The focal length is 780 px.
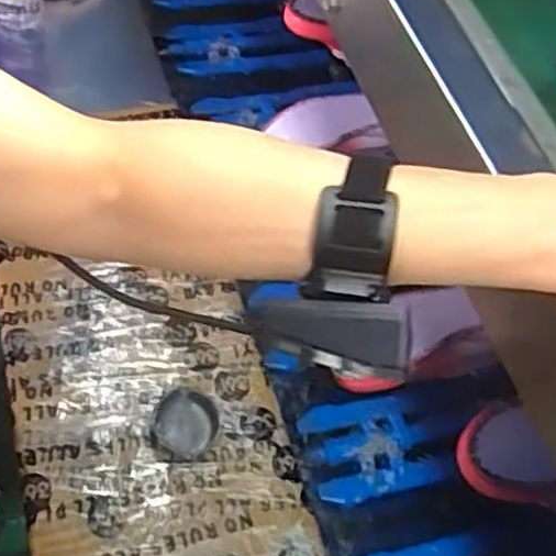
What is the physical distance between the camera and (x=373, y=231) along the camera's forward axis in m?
0.368

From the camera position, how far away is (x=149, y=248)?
38.9 cm

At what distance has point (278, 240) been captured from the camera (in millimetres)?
380

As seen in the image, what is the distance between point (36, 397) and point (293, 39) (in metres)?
0.590

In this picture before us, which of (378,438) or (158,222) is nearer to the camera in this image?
(158,222)

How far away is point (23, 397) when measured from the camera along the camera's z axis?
703 mm

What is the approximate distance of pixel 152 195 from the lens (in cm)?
37.8

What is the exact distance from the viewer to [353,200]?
37.1 centimetres

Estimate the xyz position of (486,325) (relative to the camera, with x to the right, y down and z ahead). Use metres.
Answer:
(0.203, 0.045, 0.815)

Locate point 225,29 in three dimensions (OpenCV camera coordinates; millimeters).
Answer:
(-71, -339, 1036)

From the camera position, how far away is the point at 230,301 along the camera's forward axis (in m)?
0.797

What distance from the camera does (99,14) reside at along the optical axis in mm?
1003

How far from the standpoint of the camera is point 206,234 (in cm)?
38.1

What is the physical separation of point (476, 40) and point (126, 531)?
0.474 meters

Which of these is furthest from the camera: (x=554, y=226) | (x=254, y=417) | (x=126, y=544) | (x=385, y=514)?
(x=385, y=514)

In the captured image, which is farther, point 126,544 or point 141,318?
point 141,318

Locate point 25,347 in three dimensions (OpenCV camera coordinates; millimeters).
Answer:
(-240, 67, 730)

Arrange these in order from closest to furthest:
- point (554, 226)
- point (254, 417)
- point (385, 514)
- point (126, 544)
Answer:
point (554, 226), point (126, 544), point (254, 417), point (385, 514)

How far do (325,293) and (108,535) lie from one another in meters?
0.389

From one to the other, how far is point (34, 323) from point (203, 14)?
534 millimetres

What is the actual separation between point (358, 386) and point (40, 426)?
0.310 meters

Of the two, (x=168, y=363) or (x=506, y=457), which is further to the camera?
(x=168, y=363)

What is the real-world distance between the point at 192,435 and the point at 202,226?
0.373m
